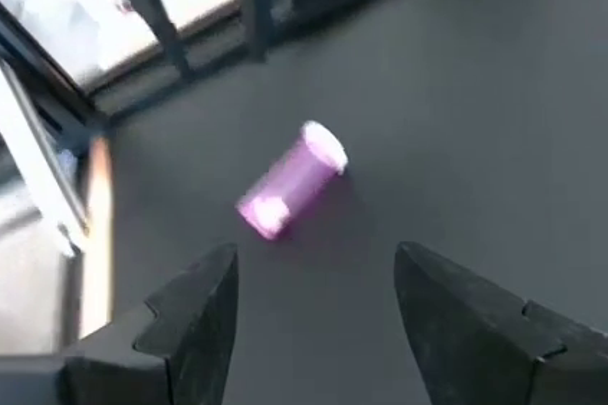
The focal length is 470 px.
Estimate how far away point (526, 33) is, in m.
0.263
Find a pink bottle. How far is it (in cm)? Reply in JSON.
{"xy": [315, 161], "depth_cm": 25.1}
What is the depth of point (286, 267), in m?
0.236
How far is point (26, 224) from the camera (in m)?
0.355
